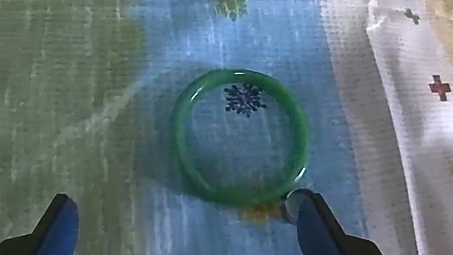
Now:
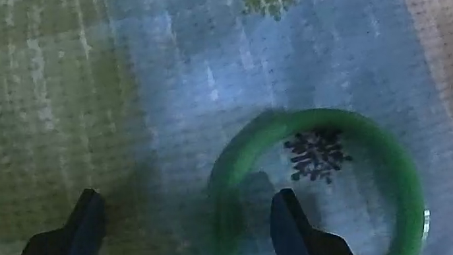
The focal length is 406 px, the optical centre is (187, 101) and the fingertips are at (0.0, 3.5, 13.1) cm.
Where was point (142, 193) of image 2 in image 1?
[136, 98]
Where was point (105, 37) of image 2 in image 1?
[131, 13]
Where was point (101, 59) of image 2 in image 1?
[126, 25]
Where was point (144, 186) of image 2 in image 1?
[138, 95]
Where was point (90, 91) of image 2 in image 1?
[117, 39]
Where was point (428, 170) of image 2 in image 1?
[319, 126]
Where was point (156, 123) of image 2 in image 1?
[153, 60]
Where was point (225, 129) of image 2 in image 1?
[191, 72]
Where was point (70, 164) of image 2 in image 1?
[96, 74]
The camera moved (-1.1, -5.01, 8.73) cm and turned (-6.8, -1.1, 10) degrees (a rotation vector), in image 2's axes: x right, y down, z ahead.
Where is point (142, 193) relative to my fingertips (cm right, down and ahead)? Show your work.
Same point in image 1: (136, 98)
Lens distortion: small
With the camera's turn undone = (136, 98) rotated by (6.8, 1.1, -10) degrees = (140, 58)
Shift in y = 58 - 193 = -135 px
Pixels from centre = 58 - 101 = -43 px
Depth = (focal length · move down - pixels from centre · move ahead) / shift = (406 · (-5.01) - (-43) · 8.73) / (-135) = (-2034.06 - (-375.39)) / (-135) = -1658.67 / (-135) = 12.3 cm
Right of the camera = (x - centre x) · depth / focal length = (142 - 187) · 12.3 / 406 = -1.4 cm
Down from the camera = (y - centre y) · depth / focal length = (193 - 101) · 12.3 / 406 = 2.8 cm
Offset = (right, down, depth) - fingertips = (-1.4, 2.8, 12.3) - (0.0, 3.5, 13.1) = (-1.4, -0.7, -0.8) cm
Would the fingertips close on that exact spot? yes
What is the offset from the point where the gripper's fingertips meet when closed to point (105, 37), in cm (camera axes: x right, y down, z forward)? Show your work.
Same point in image 1: (131, 13)
Lens distortion: small
With the camera's turn undone = (131, 13) rotated by (6.8, 1.1, -10) degrees = (118, -28)
Shift in y = -28 - 37 = -65 px
Pixels from centre = -28 - 101 = -129 px
Depth = (focal length · move down - pixels from centre · move ahead) / shift = (406 · (-5.01) - (-129) · 8.73) / (-65) = (-2034.06 - (-1126.17)) / (-65) = -907.89 / (-65) = 14.0 cm
Right of the camera = (x - centre x) · depth / focal length = (105 - 187) · 14.0 / 406 = -2.8 cm
Down from the camera = (y - centre y) · depth / focal length = (37 - 101) · 14.0 / 406 = -2.2 cm
Offset = (right, down, depth) - fingertips = (-2.8, -2.2, 14.0) - (0.0, 3.5, 13.1) = (-2.8, -5.7, 0.9) cm
Would the fingertips close on that exact spot? no
